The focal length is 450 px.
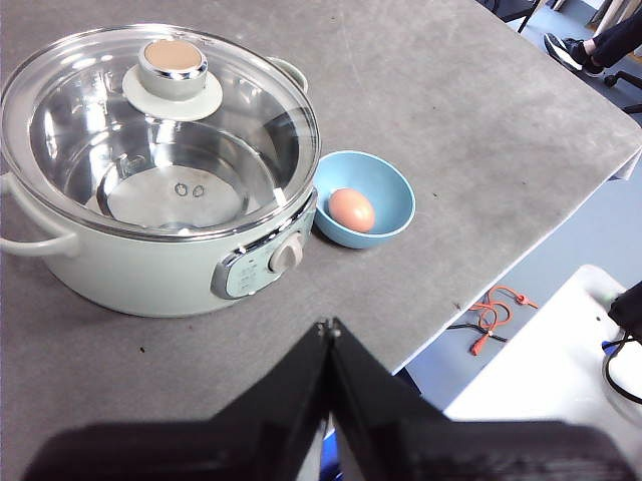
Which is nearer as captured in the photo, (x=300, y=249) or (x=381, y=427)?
(x=381, y=427)

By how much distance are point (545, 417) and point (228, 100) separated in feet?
1.535

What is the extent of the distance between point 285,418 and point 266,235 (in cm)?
25.6

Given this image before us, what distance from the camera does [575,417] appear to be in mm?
509

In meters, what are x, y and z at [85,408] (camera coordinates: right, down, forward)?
(-0.186, 0.129, 0.352)

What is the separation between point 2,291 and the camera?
1.259ft

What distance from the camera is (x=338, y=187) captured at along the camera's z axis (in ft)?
1.754

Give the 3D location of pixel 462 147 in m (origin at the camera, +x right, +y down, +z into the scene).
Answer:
(0.192, -0.133, 0.652)

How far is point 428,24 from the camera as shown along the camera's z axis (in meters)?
0.832

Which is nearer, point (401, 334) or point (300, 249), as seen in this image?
point (300, 249)

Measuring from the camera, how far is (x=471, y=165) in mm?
635

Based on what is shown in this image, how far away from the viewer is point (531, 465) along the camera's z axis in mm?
52

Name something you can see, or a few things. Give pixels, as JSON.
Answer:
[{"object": "cable", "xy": [493, 315]}, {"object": "lid", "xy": [162, 125]}]

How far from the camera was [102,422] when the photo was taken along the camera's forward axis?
34.9 centimetres

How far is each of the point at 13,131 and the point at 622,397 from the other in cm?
65.7

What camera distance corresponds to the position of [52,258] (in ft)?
1.143

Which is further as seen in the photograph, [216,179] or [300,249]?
[216,179]

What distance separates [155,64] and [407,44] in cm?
57.5
